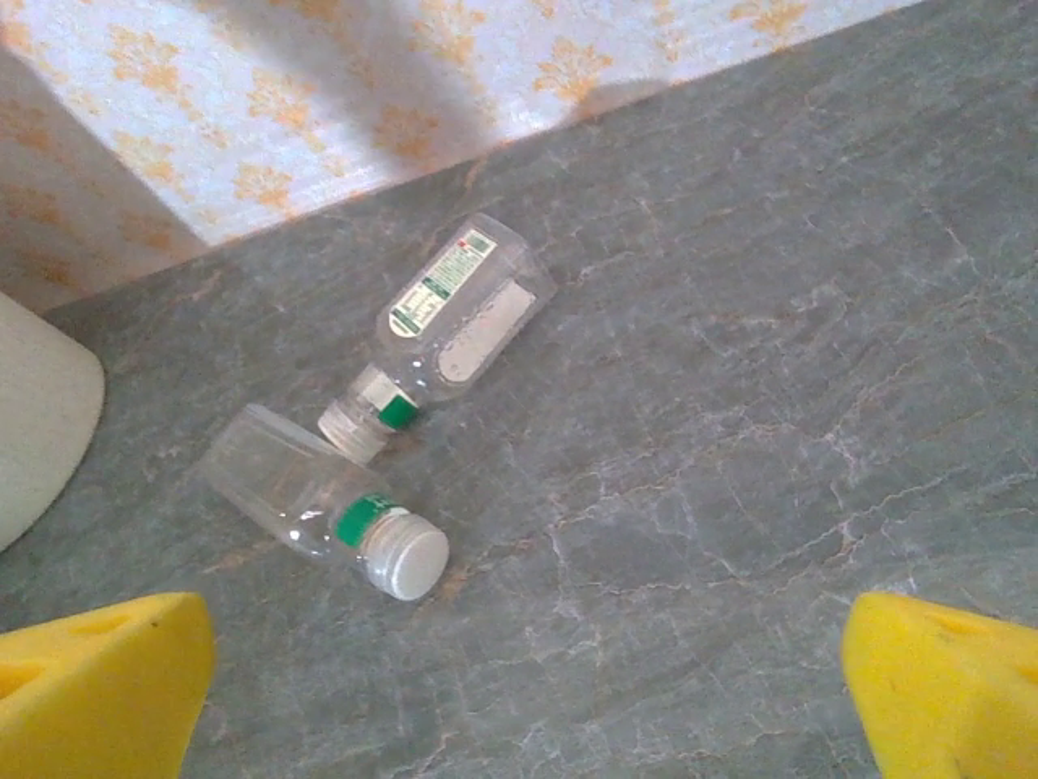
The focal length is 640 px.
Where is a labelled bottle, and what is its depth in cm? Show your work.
Position in the image: (480, 288)
Edges: (335, 443), (525, 243)
Span in pixels = √((525 - 335)² + (443 - 243)²) = 276 px
Physical span ≈ 16.0 cm
Distance from the camera = focal length · physical span / span in pixels = 640 · 16.0 / 276 = 37.1 cm
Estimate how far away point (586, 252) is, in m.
0.420
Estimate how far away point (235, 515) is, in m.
0.424
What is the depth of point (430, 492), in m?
0.375
